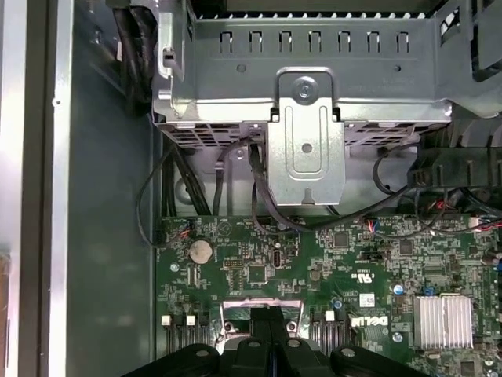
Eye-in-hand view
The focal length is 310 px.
Q1. Which vertical direction in the image is the motherboard at (413, 300) from the metal bracket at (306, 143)? Choose up or down.
A) up
B) down
A1. B)

Q2. To bring the metal bracket to the motherboard at (413, 300), is the motion to the right or to the left in the image?
A) left
B) right
A2. B)

